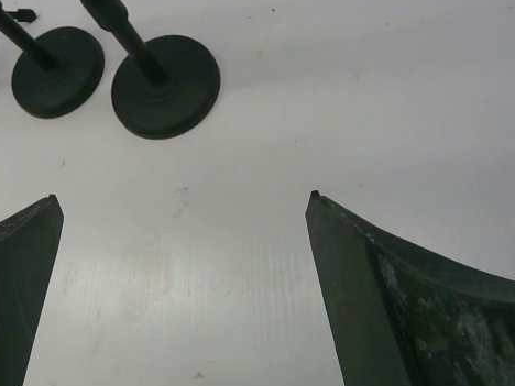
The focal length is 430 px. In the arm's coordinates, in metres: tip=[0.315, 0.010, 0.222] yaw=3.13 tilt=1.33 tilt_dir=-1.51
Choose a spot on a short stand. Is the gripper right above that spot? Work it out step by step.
Short stand: at (167, 80)
Spot straight below the gripper: (273, 286)
Error right in the picture ≈ -0.081 m
Error up in the picture ≈ 0.188 m
Picture right, in the arm's axes = (cos(yaw), sin(yaw)) = (cos(3.13), sin(3.13)) = (-1.000, 0.012)
Picture up, in the arm's axes = (-sin(yaw), cos(yaw)) = (-0.012, -1.000)
Move = error right × picture right + error up × picture up = -0.081 × (-1.000, 0.012) + 0.188 × (-0.012, -1.000) = (0.079, -0.189) m
Target = tip + move = (0.315, 0.010) + (0.079, -0.189) = (0.394, -0.179) m
Length of the move = √(0.079² + (-0.189)²) = 0.205 m
Lined up (within 0.02 m)? 0.205 ≥ 0.02, so no
